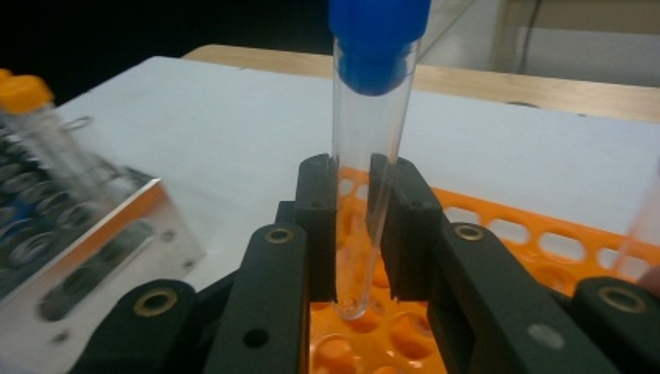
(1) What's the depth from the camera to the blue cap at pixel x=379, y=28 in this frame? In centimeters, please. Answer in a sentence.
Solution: From the lens, the blue cap at pixel x=379, y=28 is about 4.5 cm away.
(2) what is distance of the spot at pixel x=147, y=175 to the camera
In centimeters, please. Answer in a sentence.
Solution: The distance from the camera to the spot at pixel x=147, y=175 is 19.6 cm.
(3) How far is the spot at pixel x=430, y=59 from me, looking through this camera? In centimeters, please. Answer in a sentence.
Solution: The estimated depth of the spot at pixel x=430, y=59 from the camera is 188.7 cm.
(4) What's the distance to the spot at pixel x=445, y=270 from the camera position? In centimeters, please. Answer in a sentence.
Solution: The z-distance from the camera to the spot at pixel x=445, y=270 is 7.2 cm.
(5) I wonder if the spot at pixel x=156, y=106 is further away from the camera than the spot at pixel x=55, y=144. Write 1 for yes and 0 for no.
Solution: 1
